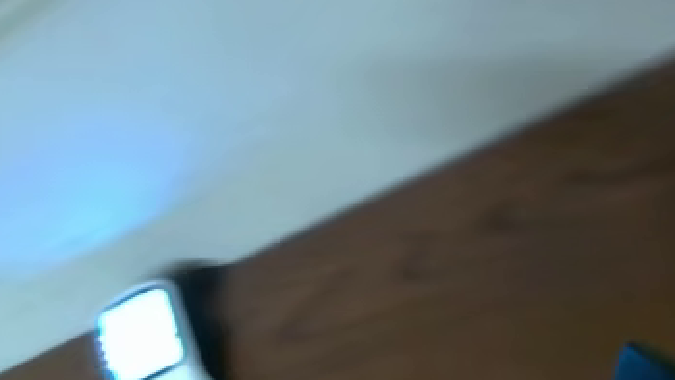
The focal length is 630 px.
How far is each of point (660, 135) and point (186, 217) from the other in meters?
0.44

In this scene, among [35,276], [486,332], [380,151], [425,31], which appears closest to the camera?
[425,31]

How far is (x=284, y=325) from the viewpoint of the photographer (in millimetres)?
628

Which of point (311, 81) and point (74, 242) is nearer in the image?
point (311, 81)

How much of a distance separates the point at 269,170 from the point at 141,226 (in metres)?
0.14

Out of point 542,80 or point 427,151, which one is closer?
point 542,80

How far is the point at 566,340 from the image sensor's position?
1.676ft

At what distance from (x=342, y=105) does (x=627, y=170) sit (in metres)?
0.25

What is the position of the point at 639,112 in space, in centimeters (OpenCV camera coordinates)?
(26.7, -6.9, 58.5)

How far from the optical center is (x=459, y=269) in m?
0.58

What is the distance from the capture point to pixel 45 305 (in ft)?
2.24

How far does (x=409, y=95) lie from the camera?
1.791 feet

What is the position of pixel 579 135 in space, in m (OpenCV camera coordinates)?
(0.220, -0.050, 0.599)

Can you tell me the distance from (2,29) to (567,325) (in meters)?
0.49

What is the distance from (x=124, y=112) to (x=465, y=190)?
1.074ft

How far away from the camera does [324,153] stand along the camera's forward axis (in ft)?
1.90

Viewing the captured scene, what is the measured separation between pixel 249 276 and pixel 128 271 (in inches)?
5.20

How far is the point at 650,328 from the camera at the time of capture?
491 mm

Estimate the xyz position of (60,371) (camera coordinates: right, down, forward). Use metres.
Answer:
(-0.334, 0.219, 0.725)

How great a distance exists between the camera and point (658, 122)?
0.57 meters

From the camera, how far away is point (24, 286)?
25.46 inches

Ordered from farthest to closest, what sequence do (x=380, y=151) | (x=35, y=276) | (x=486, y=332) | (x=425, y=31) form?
(x=35, y=276) > (x=380, y=151) > (x=486, y=332) > (x=425, y=31)
